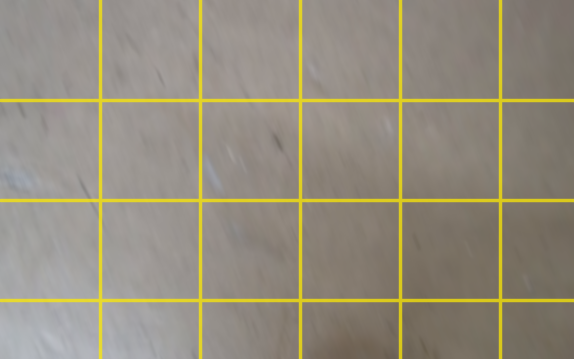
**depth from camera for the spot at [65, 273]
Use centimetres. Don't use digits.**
Eleven centimetres.

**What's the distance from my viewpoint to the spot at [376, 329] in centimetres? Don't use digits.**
Eleven centimetres.

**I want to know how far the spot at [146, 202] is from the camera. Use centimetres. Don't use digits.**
Eleven centimetres.

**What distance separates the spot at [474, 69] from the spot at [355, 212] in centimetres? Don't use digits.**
Four centimetres.

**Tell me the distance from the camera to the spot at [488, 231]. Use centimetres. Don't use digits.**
Eleven centimetres.

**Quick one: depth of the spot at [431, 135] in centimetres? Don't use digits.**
Eleven centimetres.

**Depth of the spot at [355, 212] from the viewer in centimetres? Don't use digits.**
Eleven centimetres.

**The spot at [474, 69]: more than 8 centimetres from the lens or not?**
Yep.

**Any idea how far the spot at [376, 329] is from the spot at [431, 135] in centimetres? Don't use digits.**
Five centimetres.

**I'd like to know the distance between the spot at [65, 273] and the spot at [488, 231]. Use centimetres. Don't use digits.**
Ten centimetres.

